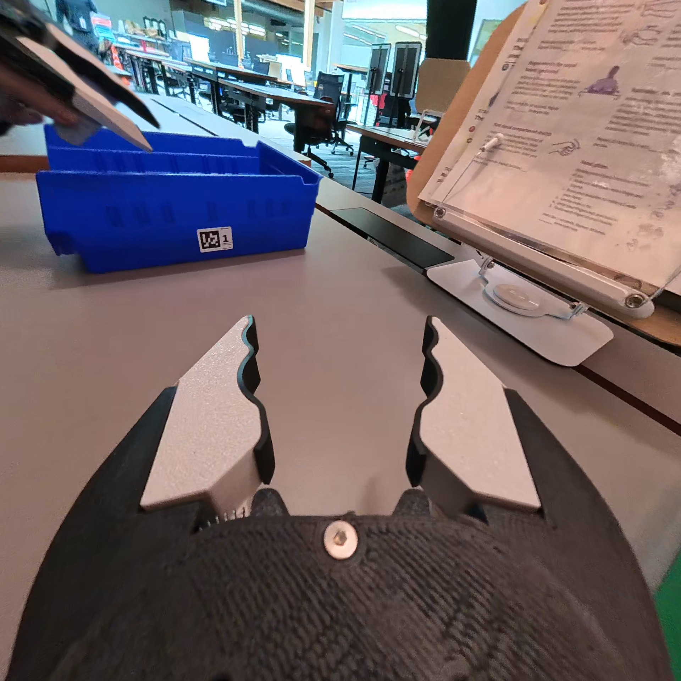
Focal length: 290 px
How far does point (35, 26) lie from the point of view of this shot (cm)? Number only.
Answer:
25.2
I'd like the distance from the camera to point (529, 438). [cm] Number only.
Answer:
7.2
Report the depth value at point (371, 128). [cm] Number only.
Answer:
201.5
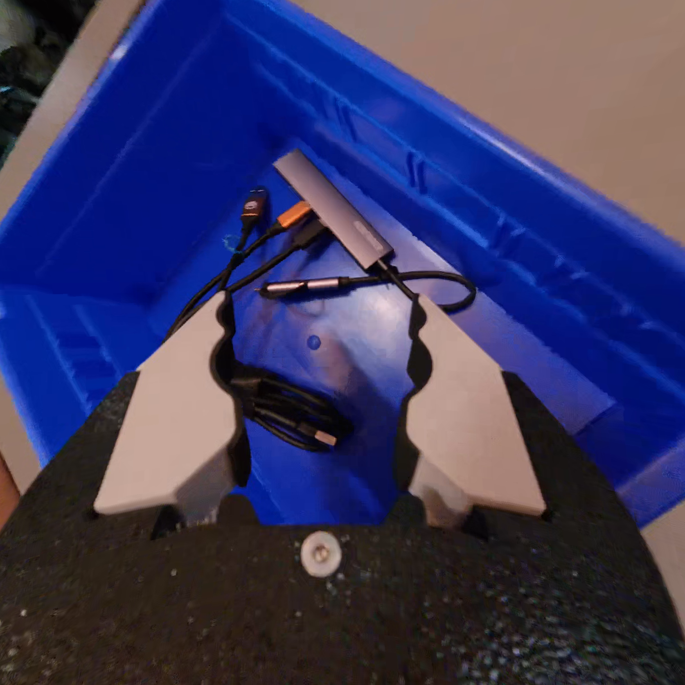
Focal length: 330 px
How far does point (496, 65) lie from the point of view of this shot (cm)? Number only.
Answer:
19.5
I'd like the distance from the camera to point (634, 201). [cm] Number only.
Answer:
17.2
Report the depth value at point (244, 490). [cm] Number only.
Answer:
20.8
